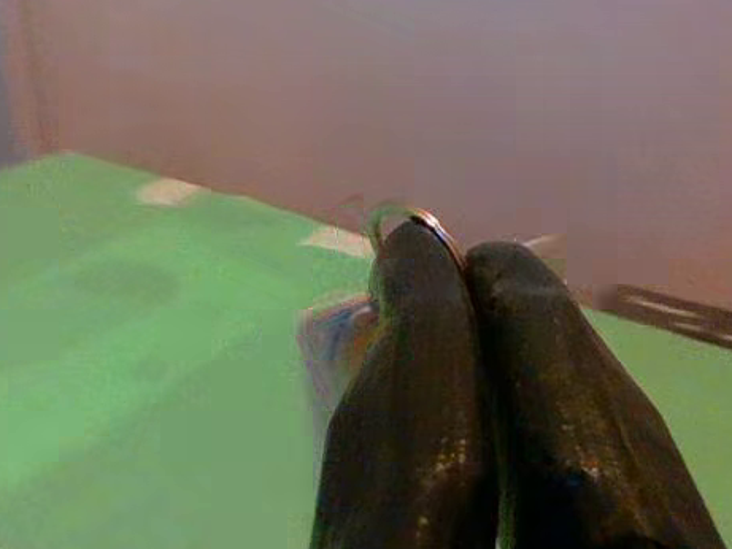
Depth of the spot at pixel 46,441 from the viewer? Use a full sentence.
The range from the camera to the spot at pixel 46,441 is 281 millimetres.
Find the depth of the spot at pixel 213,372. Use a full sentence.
Looking through the camera, the spot at pixel 213,372 is about 328 millimetres away.
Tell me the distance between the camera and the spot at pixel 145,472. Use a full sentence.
From where the picture was taken, the spot at pixel 145,472 is about 273 millimetres away.
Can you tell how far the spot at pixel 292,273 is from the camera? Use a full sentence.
Along the camera's viewing axis, the spot at pixel 292,273 is 412 millimetres out.
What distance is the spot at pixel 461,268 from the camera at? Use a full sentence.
The spot at pixel 461,268 sits 87 millimetres from the camera.
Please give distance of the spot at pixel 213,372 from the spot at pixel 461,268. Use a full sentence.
Between the spot at pixel 213,372 and the spot at pixel 461,268, the distance is 261 millimetres.
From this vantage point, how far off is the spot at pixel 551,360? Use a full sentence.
The z-distance from the camera to the spot at pixel 551,360 is 65 millimetres.
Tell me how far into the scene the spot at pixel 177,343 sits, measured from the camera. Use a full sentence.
The spot at pixel 177,343 appears at a camera distance of 344 millimetres.
